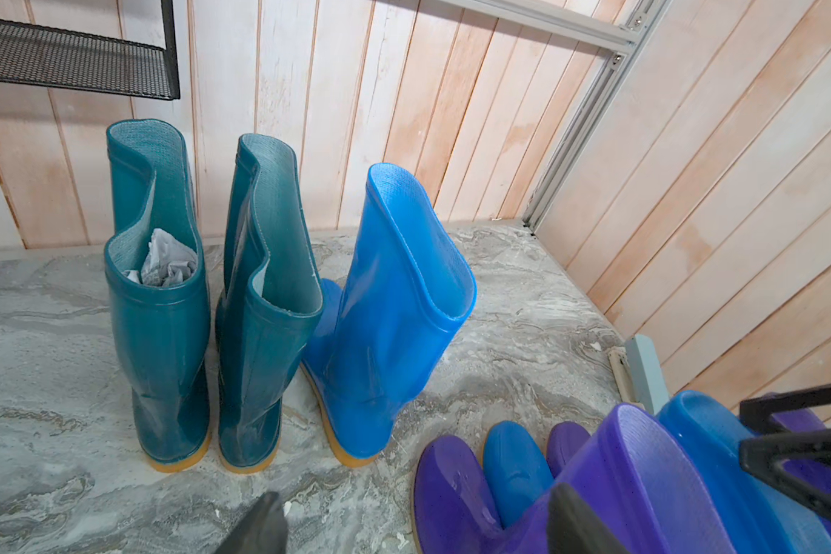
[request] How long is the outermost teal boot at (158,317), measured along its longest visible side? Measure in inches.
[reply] 11.3
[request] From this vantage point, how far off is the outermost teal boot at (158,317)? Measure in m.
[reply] 0.225
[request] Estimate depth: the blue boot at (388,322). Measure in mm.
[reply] 315
